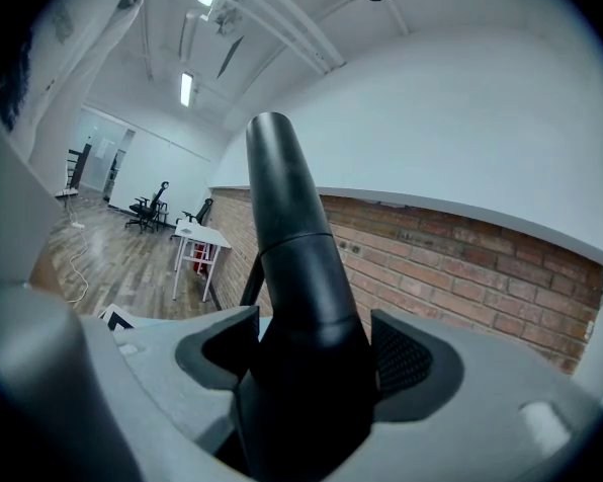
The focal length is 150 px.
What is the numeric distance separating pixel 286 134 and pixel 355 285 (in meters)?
0.618

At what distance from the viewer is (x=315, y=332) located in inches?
3.53

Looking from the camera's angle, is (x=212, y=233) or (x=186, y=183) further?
(x=186, y=183)

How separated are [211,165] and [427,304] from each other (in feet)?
14.671

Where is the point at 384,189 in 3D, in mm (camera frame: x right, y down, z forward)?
(293, -180, 478)

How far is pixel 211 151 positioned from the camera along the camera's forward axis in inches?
126.15

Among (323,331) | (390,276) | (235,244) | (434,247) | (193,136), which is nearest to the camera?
(323,331)

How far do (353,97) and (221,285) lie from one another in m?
2.067

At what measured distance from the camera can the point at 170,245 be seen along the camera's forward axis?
2.364 m

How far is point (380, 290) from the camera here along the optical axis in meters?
0.537

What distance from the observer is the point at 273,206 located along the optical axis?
0.358 ft

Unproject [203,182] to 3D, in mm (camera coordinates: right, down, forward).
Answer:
(-2430, -1410, 3312)

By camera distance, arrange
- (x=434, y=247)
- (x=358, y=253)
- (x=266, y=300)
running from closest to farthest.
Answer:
(x=434, y=247) < (x=358, y=253) < (x=266, y=300)

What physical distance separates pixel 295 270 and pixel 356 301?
1.950 feet

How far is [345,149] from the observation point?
64.9cm

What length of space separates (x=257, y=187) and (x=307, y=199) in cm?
4.2

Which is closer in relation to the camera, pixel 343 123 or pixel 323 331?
pixel 323 331

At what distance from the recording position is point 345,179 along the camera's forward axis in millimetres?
611

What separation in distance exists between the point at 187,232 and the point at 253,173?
1.688 metres

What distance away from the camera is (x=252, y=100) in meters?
2.039

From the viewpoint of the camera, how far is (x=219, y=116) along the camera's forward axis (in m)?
2.721

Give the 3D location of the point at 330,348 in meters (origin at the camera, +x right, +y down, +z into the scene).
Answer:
(0.017, 0.069, 0.086)

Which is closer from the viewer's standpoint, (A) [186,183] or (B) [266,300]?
(B) [266,300]
